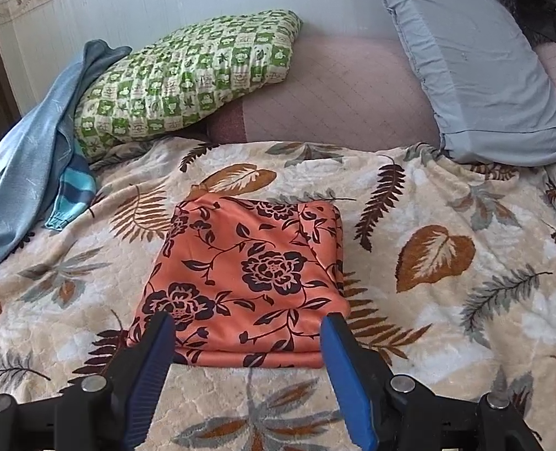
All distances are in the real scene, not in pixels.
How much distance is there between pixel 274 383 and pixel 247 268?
142 mm

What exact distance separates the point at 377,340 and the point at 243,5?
36.23 inches

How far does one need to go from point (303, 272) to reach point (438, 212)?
11.86 inches

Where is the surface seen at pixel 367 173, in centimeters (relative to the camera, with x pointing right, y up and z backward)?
(16.9, 9.7, -61.5)

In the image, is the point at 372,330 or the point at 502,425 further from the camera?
the point at 372,330

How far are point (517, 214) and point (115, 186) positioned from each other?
772 millimetres

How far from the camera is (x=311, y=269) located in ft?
1.246

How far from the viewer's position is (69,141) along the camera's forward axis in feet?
1.939

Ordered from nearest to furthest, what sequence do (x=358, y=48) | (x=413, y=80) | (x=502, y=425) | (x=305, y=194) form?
(x=502, y=425), (x=305, y=194), (x=413, y=80), (x=358, y=48)

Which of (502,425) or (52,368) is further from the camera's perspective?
(52,368)

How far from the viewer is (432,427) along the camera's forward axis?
65 millimetres

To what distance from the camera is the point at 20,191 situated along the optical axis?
0.547m

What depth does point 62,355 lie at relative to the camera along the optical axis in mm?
333

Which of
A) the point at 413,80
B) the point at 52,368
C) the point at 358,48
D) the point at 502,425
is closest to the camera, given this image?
the point at 502,425

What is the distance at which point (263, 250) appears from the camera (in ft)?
1.399

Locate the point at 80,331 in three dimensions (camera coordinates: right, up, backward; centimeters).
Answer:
(-24.6, -13.5, -35.7)

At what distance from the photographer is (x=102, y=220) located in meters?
0.552

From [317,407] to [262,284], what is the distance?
15.2 cm

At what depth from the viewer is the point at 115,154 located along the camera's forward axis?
68.1cm

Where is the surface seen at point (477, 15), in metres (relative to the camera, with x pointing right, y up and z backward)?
(0.493, 0.498, -0.591)

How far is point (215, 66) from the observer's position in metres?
0.620

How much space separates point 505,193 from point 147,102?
742 millimetres

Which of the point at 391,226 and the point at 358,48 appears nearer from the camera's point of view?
the point at 391,226
